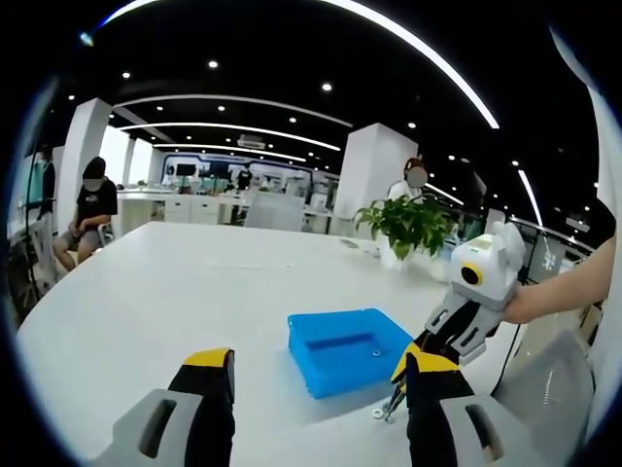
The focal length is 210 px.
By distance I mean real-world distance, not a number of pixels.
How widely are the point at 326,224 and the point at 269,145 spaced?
2.797 metres

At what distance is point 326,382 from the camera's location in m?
0.192

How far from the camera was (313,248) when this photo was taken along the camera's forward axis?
2.967 feet

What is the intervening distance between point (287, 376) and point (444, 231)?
29.59 inches

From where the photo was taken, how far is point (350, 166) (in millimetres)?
3378

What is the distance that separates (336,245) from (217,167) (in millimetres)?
4861

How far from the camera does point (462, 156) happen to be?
304.7 cm

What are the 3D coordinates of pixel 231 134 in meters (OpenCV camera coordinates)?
(-2.326, -3.070, 4.308)

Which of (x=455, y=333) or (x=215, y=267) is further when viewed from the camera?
(x=215, y=267)

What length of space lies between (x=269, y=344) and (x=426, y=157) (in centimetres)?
472.4

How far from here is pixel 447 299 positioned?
0.688 feet

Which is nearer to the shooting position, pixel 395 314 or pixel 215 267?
pixel 395 314

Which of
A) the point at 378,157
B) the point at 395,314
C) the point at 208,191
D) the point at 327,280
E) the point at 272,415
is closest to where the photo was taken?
the point at 272,415

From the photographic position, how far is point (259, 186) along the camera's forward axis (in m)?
4.778

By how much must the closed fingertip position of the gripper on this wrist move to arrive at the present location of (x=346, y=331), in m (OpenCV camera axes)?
(0.039, 0.074, 0.213)

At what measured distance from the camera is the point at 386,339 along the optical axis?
31.5 cm

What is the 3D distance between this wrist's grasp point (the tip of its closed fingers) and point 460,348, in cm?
14.3

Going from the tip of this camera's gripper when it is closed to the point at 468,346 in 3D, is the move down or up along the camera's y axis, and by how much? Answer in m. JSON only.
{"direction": "down", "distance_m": 0.033}

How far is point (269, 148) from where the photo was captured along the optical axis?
4631 mm

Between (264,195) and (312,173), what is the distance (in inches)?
143.65

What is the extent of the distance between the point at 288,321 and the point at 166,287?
0.297m

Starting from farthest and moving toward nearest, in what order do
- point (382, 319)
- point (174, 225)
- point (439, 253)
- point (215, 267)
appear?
point (174, 225) → point (439, 253) → point (215, 267) → point (382, 319)

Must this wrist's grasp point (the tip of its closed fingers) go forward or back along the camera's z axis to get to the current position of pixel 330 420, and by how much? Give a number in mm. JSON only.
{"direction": "forward", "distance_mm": 59}

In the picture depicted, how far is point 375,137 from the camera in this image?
2.779m

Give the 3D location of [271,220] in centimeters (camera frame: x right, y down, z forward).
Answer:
(-41.5, -27.3, 166.2)

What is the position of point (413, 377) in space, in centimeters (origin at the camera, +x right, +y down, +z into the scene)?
(4.6, 6.2, 8.1)

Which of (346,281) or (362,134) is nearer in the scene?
(346,281)
